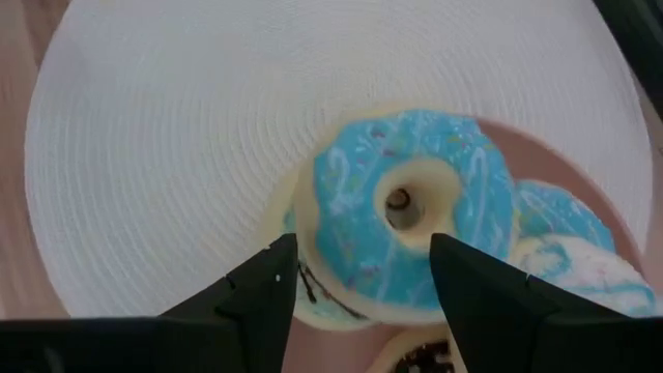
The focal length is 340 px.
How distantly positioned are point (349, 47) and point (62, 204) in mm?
189

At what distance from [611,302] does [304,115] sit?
16.5 centimetres

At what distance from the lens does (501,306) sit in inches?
2.73

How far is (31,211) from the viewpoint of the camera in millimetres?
185

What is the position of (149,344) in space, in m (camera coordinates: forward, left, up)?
(0.036, 0.020, -0.017)

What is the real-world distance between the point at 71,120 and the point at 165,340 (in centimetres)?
21.4

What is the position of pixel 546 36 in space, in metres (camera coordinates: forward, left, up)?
(0.214, -0.137, 0.098)

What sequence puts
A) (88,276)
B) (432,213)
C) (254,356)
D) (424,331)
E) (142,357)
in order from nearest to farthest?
(142,357), (254,356), (432,213), (424,331), (88,276)

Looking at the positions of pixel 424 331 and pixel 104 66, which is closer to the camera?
pixel 424 331

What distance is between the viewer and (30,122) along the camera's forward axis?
0.637 feet

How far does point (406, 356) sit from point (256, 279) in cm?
10.1

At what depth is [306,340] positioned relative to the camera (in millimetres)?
170

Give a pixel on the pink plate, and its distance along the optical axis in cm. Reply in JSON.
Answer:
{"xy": [565, 165], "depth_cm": 19.4}

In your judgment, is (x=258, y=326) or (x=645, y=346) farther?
(x=258, y=326)

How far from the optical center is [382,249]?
0.110 m

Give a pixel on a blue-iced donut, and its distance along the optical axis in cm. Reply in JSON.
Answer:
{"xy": [415, 207], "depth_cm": 13.1}

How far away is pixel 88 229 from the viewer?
0.183 m

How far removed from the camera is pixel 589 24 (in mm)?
217

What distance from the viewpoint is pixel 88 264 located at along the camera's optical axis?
0.180m
